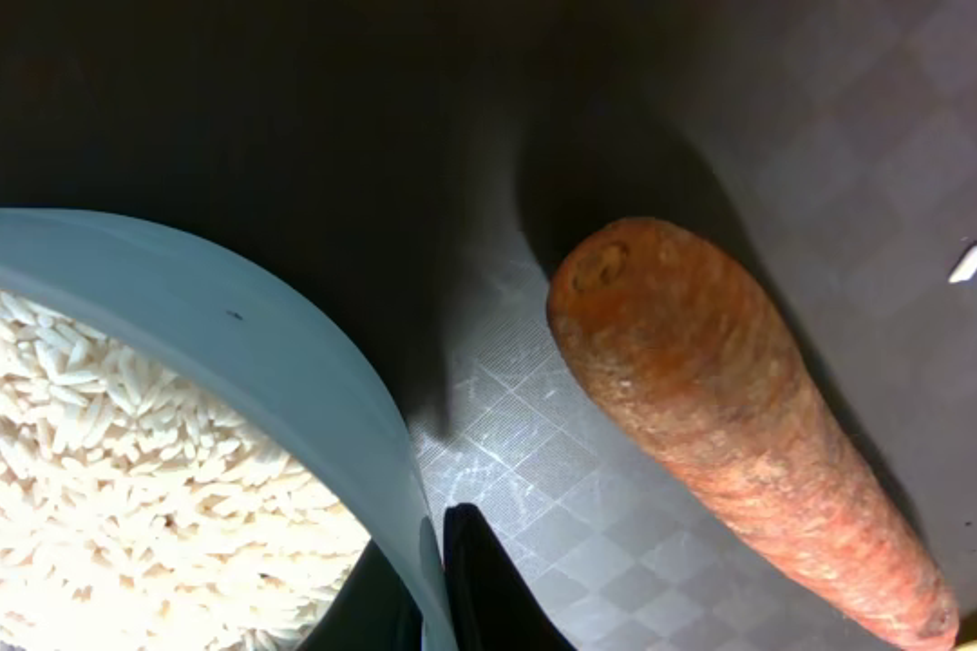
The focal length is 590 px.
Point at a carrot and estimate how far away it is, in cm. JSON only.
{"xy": [673, 340], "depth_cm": 6.8}
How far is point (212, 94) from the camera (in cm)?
8.1
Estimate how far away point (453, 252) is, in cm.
9.1
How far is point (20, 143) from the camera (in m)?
0.083
